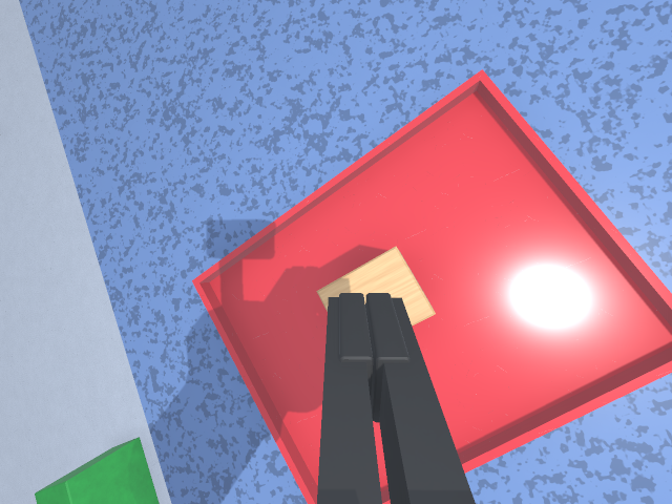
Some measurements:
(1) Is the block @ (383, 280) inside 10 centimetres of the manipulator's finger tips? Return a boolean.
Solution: true
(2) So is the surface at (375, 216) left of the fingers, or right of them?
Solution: right
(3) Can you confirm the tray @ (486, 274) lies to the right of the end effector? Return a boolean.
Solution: true
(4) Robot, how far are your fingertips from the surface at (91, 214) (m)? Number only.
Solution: 0.335
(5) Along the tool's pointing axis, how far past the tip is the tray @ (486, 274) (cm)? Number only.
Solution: 10.1
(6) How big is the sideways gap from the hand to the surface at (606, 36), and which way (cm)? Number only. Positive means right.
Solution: +17.6
